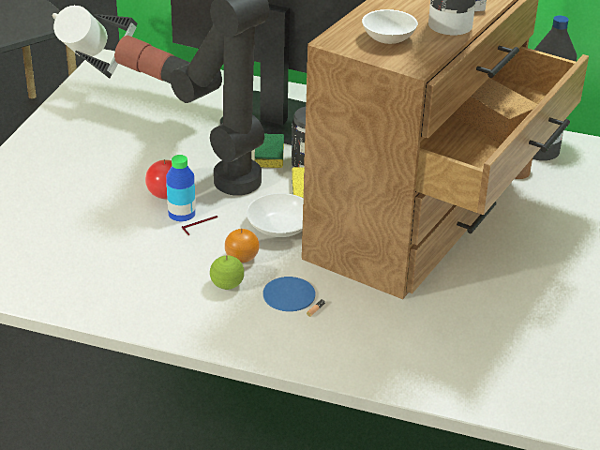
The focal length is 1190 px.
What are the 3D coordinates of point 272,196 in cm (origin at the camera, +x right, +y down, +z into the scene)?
(-5.5, -5.7, 234.3)

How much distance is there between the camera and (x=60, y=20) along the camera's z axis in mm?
2558

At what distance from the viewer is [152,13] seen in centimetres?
296.1

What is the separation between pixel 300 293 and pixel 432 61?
0.49m

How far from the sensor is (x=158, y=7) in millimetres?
2944

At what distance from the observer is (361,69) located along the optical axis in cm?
193.2

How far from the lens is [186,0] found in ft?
8.38

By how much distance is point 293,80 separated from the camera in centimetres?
294.5

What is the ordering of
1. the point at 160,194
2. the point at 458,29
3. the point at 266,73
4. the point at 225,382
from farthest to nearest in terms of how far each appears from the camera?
the point at 225,382
the point at 266,73
the point at 160,194
the point at 458,29

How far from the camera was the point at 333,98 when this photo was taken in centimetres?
199.5

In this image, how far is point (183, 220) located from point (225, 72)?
0.30 m

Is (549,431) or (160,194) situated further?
(160,194)

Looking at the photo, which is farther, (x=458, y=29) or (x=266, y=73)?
(x=266, y=73)

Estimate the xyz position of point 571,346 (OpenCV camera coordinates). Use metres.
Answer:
(0.470, 0.210, 2.052)

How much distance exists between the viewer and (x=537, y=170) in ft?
8.19

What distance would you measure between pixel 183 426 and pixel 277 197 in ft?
3.22

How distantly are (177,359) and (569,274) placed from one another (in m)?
0.75
